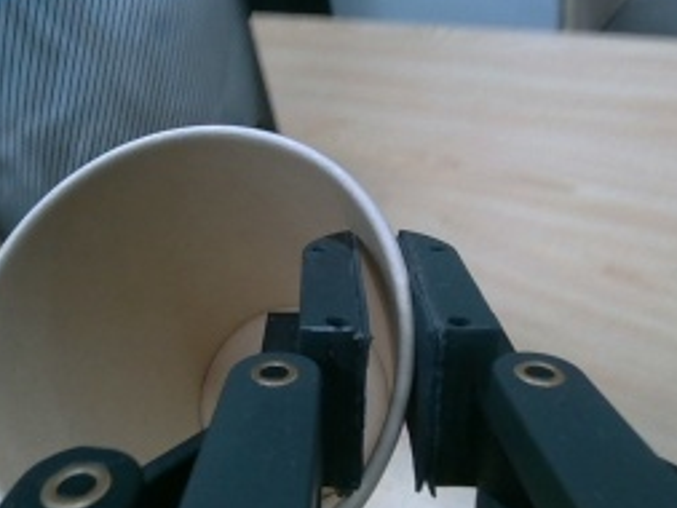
- What depth does the camera see the brown paper cup near column 161, row 324 at? Give it in cm. Answer in a sentence.
- Its depth is about 16.5 cm.
- Compute the norm of the vector from the surface at column 119, row 33 to the brown paper cup near column 161, row 324. Give it in cm. Tell me briefly.
- Somewhere around 17.0 cm.
- Between the surface at column 413, row 164 and the surface at column 76, row 378, what's closest to the camera? Answer in a sentence.
- The surface at column 76, row 378 is in front.
- how far away is the surface at column 44, row 439 from the camera in this shot
Give it in cm. Answer in a sentence.
- The depth is 11.3 cm.
- Roughly how far is the surface at column 480, row 324 from the surface at column 44, row 439 in the actual scene? Give it in cm. Tell me briefly.
- Roughly 8.8 cm.
- Does the surface at column 480, row 324 fall at a range of less than 10 cm from the camera? (yes/no)
- yes
